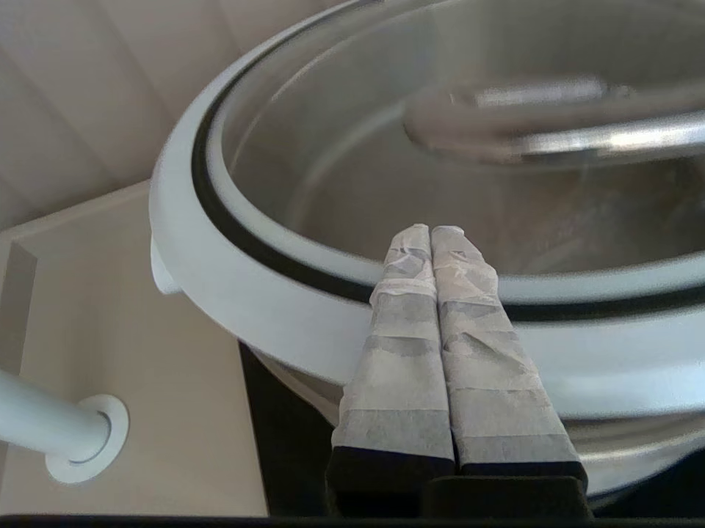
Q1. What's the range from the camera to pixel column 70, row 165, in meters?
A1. Maybe 0.442 meters.

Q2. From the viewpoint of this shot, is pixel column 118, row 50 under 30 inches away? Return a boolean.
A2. true

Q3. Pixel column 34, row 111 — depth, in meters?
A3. I'd estimate 0.400 meters.

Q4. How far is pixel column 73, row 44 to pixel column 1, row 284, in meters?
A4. About 0.199 meters.

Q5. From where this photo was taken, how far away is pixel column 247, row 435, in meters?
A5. 0.307 meters or so.

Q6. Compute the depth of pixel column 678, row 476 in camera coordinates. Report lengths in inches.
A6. Somewhere near 9.3 inches.

